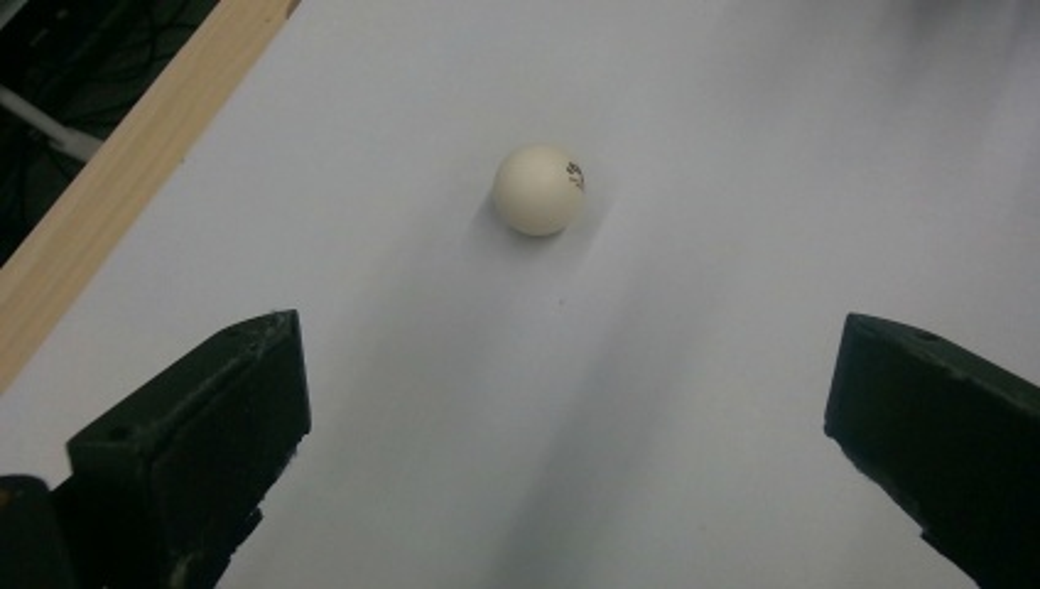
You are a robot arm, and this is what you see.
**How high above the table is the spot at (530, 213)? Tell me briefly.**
It's 1.2 inches up.

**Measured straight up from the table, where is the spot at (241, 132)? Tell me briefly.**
It's 0.0 inches up.

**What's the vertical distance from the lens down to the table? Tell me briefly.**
The camera is at 8.9 inches.

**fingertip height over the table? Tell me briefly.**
The tips are 4.7 inches up.

